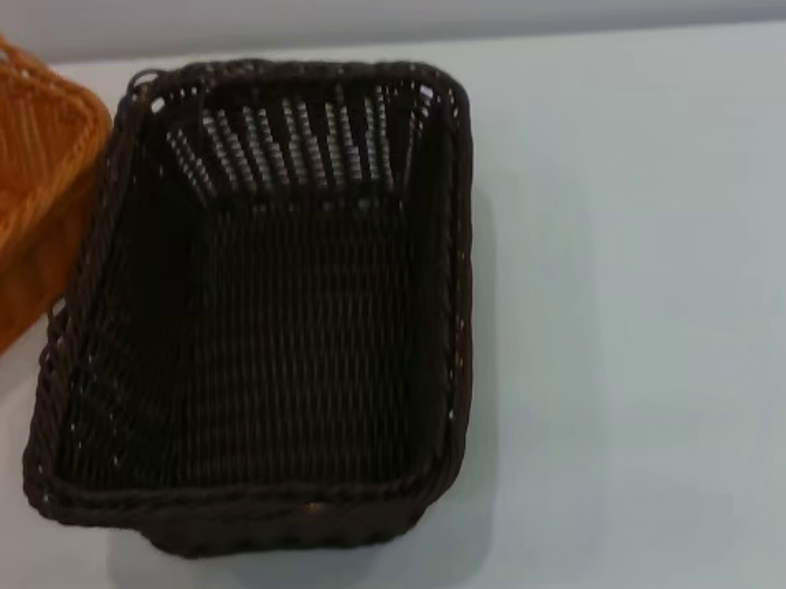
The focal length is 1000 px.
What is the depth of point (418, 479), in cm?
44.5
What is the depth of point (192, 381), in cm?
57.7
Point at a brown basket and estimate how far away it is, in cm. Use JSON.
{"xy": [53, 119], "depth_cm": 66.1}
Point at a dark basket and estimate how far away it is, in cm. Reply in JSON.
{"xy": [255, 386], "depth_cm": 57.8}
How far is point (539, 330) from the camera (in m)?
0.59
